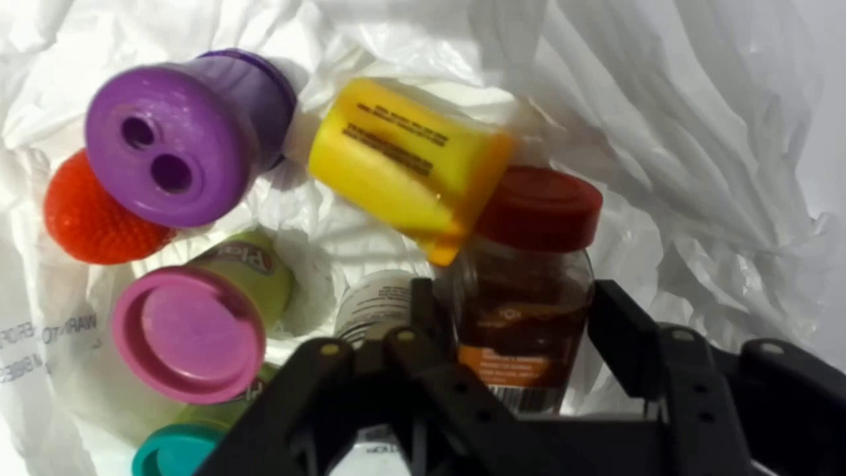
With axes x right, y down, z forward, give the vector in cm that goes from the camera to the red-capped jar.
(3.1, 1.0, 15.1)
